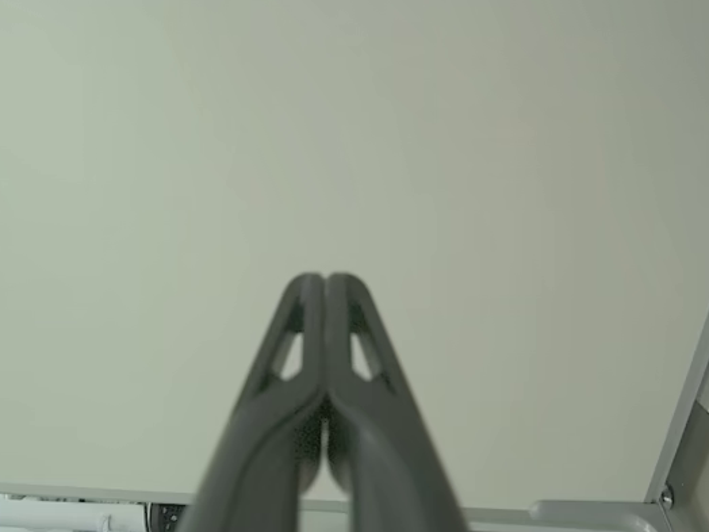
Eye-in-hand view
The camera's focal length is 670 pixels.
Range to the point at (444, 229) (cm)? about 77.3 cm
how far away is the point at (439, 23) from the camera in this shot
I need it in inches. about 25.9 in
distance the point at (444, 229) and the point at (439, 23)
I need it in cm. about 23.0 cm
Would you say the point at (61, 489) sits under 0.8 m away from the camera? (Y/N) N
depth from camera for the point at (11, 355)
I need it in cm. about 87.2 cm
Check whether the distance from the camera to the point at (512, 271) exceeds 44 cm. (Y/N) Y
